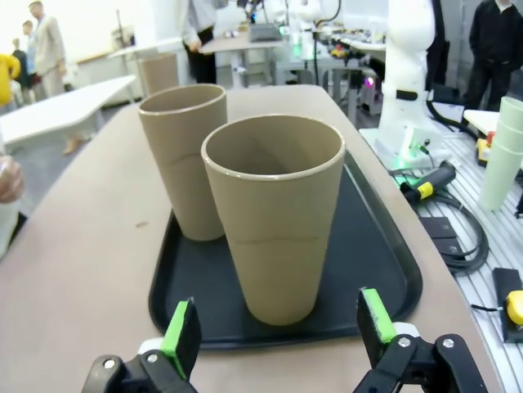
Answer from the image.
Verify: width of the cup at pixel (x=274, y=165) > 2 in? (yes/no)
Yes.

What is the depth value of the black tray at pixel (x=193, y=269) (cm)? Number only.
30.2

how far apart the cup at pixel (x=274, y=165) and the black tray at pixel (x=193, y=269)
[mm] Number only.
149

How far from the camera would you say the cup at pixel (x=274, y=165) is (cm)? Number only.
22.6

